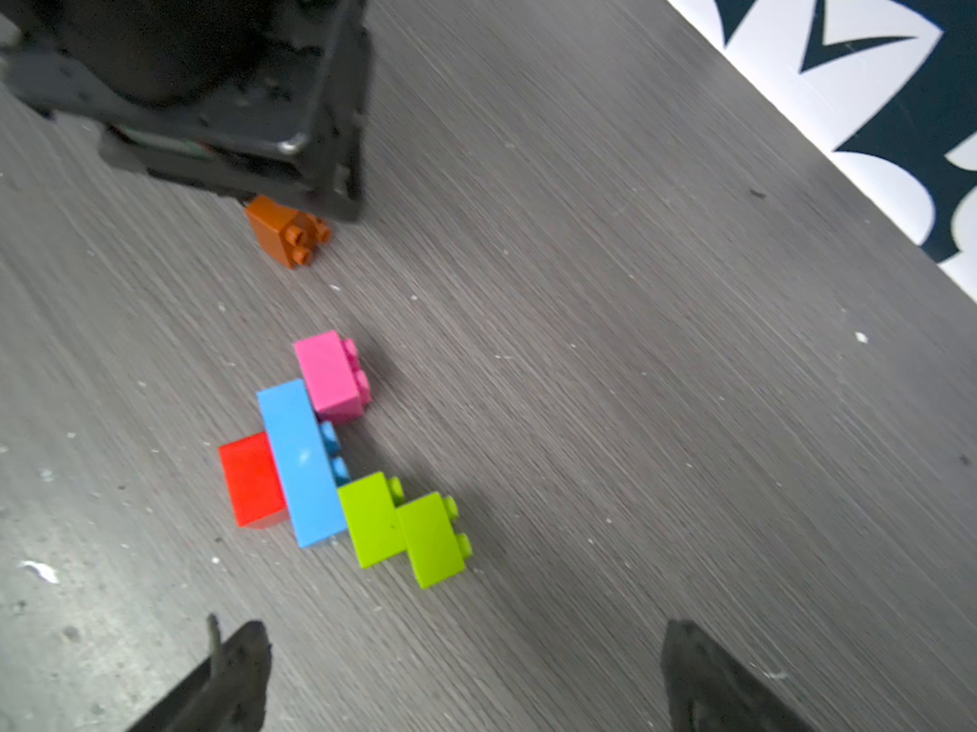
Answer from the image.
[INFO] distance, fingertips to the lego @ x=304, y=444: 0.12 m
